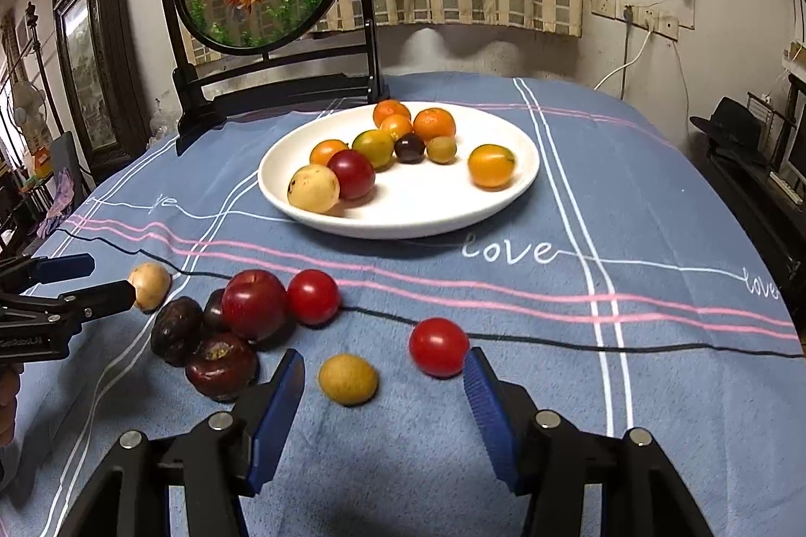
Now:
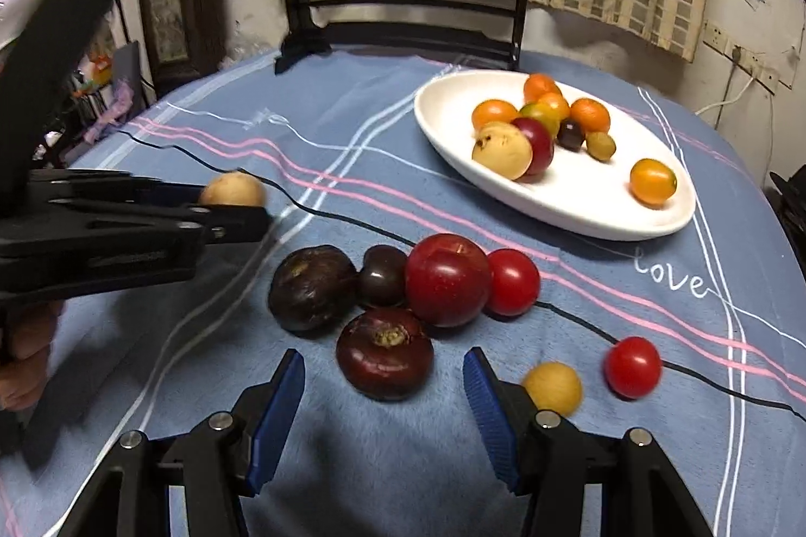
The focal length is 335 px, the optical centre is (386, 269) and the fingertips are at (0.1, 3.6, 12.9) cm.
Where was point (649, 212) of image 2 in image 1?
[491, 196]
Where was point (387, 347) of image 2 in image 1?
[215, 360]
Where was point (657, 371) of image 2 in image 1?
[463, 346]
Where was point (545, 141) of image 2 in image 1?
[363, 166]
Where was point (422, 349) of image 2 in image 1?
[239, 358]
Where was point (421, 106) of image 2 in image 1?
[264, 165]
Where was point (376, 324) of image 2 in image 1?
[210, 345]
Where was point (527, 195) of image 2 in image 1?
[334, 221]
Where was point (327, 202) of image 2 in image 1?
[198, 264]
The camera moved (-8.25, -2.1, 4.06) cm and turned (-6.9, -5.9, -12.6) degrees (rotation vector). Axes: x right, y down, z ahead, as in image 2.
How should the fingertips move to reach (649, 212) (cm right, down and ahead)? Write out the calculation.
Same point in image 1: (491, 196)
Lens distortion: too large to triangulate
Estimated depth ≈ 19.9 cm
Right of the camera ≈ 20.6 cm
Down from the camera ≈ -4.5 cm
From the fingertips = (right, down, depth) - fingertips = (20.6, -4.5, 19.9) - (0.1, 3.6, 12.9) = (20.5, -8.1, 7.0) cm
Between the fingers? no
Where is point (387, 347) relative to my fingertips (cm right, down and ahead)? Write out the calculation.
Same point in image 1: (215, 360)
Lens distortion: too large to triangulate
Estimated depth ≈ 13.0 cm
Right of the camera = (x - centre x) * depth / focal length = (387 - 386) * 13.0 / 335 = 0.0 cm
Down from the camera = (y - centre y) * depth / focal length = (347 - 269) * 13.0 / 335 = 3.0 cm
From the fingertips = (right, down, depth) - fingertips = (0.0, 3.0, 13.0) - (0.1, 3.6, 12.9) = (-0.1, -0.6, 0.1) cm
Between the fingers? yes
